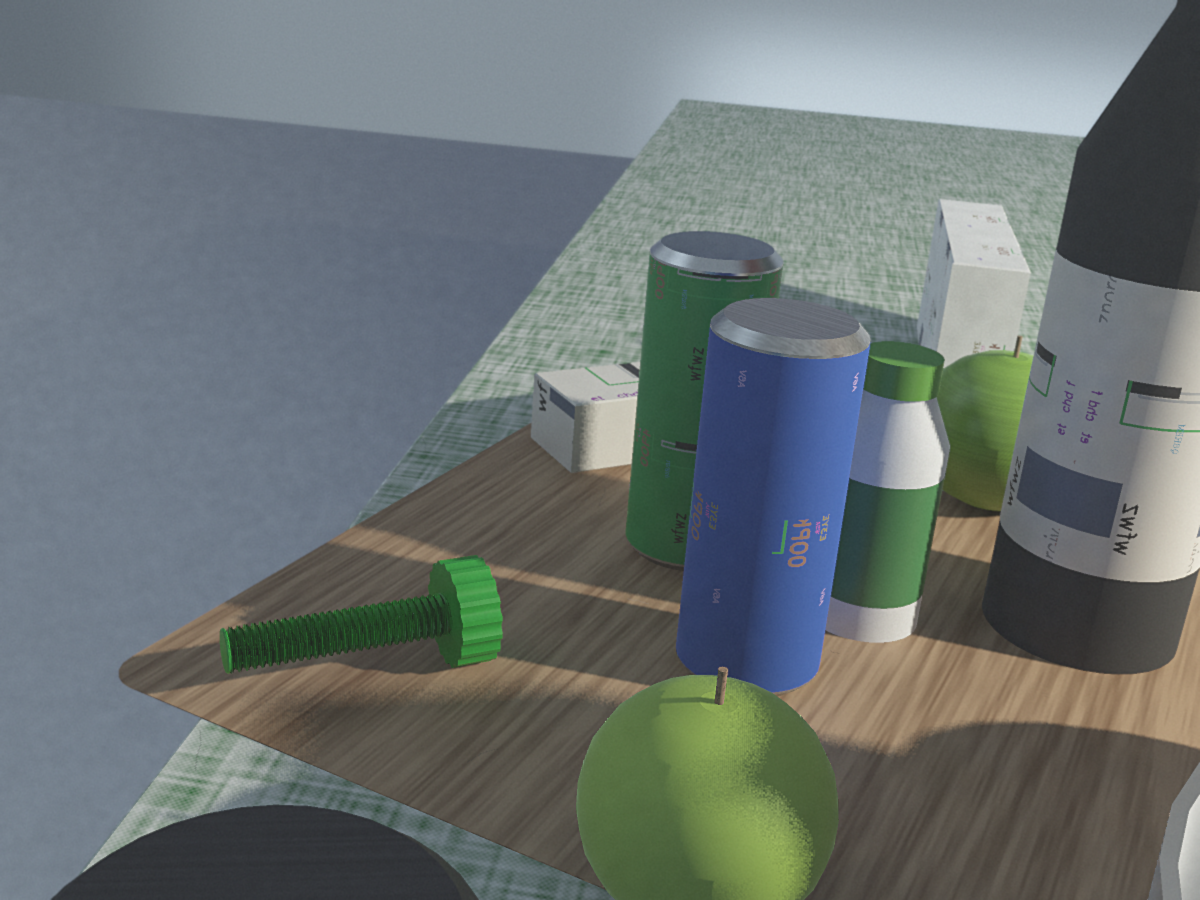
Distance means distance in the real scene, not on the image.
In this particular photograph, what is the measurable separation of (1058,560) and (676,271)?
0.589 ft

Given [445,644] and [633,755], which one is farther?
[445,644]

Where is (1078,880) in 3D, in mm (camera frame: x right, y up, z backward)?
(142, -128, -393)

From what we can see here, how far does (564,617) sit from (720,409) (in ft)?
0.402

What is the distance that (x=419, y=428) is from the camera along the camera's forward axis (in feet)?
7.818

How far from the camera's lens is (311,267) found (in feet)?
10.790

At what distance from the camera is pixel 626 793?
336 millimetres

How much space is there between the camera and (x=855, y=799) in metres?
0.421

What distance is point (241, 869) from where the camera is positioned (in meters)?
0.216

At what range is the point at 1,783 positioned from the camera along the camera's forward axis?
1.404 meters

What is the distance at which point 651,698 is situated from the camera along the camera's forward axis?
1.165 feet

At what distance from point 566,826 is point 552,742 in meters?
0.042

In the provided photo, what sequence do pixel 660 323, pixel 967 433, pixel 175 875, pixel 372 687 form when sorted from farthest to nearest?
pixel 967 433 > pixel 660 323 > pixel 372 687 > pixel 175 875

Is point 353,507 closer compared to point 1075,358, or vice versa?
point 1075,358

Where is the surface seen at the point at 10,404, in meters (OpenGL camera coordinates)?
(-1.048, 0.081, -2.354)

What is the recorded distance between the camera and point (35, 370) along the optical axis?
2514mm

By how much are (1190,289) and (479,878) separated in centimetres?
29.9

